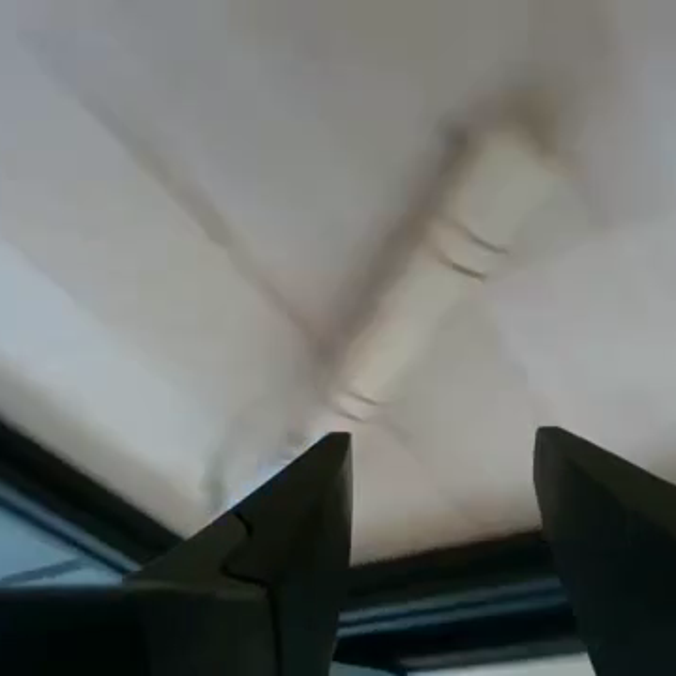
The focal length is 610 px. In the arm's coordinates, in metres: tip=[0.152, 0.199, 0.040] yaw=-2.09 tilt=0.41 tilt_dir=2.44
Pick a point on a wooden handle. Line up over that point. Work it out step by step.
Wooden handle: at (432, 263)
Where the gripper would land: (440, 258)
Gap right in the image ~ -0.001 m
Gap up in the image ~ -0.002 m
Image right, in the arm's axes = (cos(yaw), sin(yaw)) = (cos(-2.09), sin(-2.09)) = (-0.496, -0.868)
Image up, in the arm's axes = (-sin(yaw), cos(yaw)) = (0.868, -0.496)
Move = gap right * image right + gap up * image up = -0.001 * (-0.496, -0.868) + (-0.002) * (0.868, -0.496) = (-0.001, 0.002) m
New position = tip + move = (0.152, 0.199) + (-0.001, 0.002) = (0.151, 0.201) m
Distance to move = sqrt((-0.001)**2 + 0.002**2) = 0.002 m
Lined up before moving (within 0.02 m)? 0.002 < 0.02, so yes
